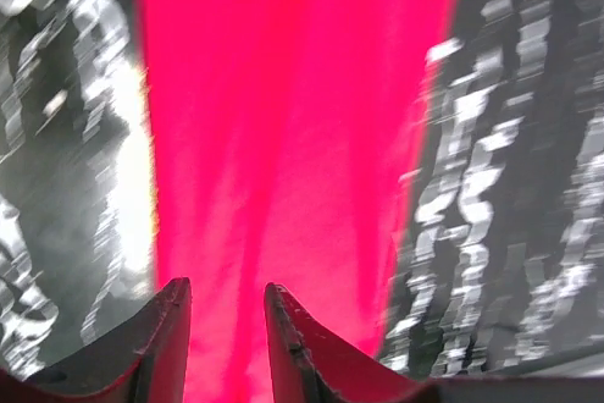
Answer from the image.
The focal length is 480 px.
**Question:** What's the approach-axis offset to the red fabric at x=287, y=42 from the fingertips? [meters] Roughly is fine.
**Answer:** 0.16 m or so.

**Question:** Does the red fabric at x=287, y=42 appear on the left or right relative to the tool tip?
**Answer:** Right for the red fabric at x=287, y=42.

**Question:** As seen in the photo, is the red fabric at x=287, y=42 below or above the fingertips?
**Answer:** The red fabric at x=287, y=42 appears above the fingertips in the photo.

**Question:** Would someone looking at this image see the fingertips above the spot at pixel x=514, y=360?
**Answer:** Yes.

